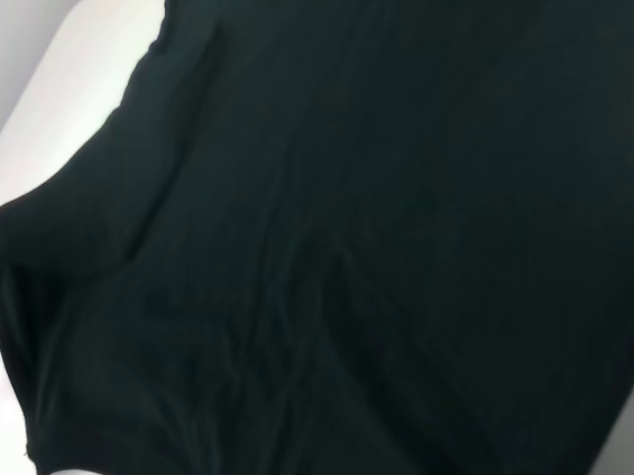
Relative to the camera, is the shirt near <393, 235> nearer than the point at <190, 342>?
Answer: yes
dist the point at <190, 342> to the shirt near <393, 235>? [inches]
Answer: My estimate is 5.2 inches.
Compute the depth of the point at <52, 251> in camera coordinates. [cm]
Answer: Estimated at 48.4 centimetres.
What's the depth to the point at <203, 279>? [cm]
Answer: Roughly 38.2 centimetres from the viewpoint.
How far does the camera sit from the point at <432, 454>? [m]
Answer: Estimated at 0.238 metres.
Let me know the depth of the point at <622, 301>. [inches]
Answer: 8.6 inches, roughly.
